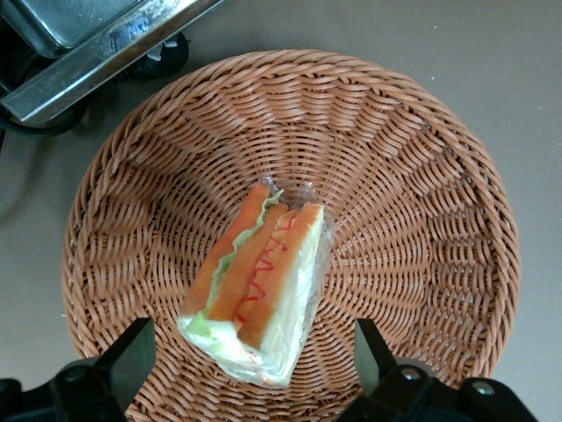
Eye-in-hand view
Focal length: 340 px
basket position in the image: (412, 221)
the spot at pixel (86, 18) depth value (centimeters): 19.6
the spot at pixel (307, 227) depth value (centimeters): 20.3
